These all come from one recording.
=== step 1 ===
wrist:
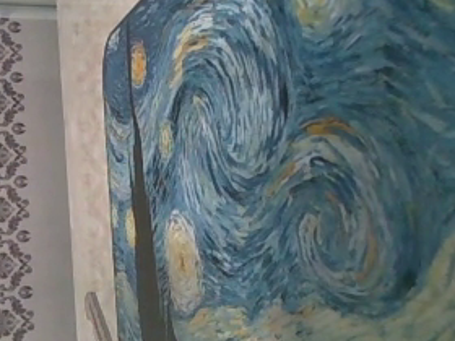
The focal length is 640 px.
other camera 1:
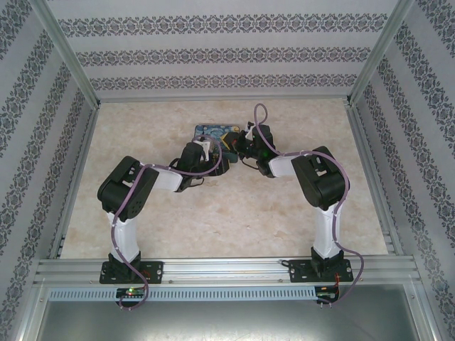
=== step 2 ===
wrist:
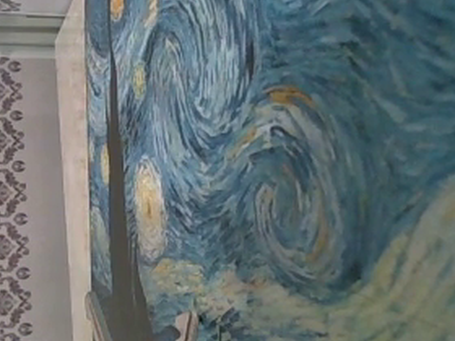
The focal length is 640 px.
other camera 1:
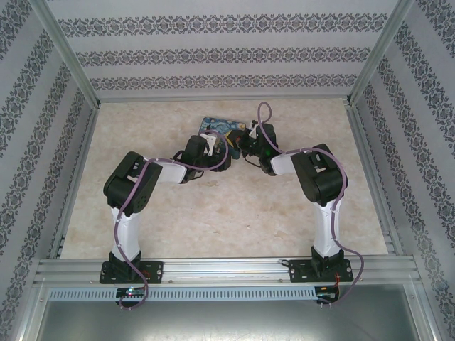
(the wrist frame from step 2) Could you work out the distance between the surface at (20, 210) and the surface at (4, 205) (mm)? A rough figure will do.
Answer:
19
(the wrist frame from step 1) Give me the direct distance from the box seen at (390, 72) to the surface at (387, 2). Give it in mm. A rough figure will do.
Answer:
9
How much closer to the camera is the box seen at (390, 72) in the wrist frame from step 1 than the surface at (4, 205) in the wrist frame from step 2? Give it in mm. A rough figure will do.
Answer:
605
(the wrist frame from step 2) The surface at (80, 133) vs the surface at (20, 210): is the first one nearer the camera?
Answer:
yes
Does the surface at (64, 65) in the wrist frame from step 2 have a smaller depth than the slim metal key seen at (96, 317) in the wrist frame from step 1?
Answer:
no
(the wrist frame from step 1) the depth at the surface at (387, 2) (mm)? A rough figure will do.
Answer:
83
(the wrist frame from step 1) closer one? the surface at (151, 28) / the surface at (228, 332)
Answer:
surface at (228, 332)
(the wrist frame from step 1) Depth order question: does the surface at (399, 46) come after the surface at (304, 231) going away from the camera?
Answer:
no
